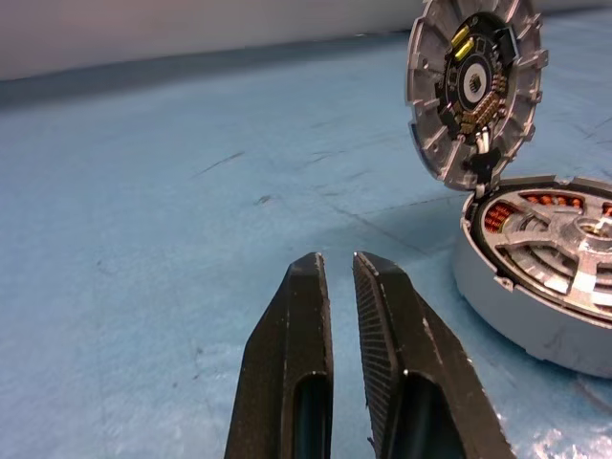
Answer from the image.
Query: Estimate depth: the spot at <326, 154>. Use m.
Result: 0.282 meters.
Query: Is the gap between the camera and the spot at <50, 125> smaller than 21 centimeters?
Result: No.
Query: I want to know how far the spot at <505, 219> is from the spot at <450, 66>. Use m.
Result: 0.070 meters.
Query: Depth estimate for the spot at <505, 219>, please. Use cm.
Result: 16.5 centimeters.
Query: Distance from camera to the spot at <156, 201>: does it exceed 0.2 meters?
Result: Yes.
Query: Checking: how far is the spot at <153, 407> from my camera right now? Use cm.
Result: 13.3 centimeters.
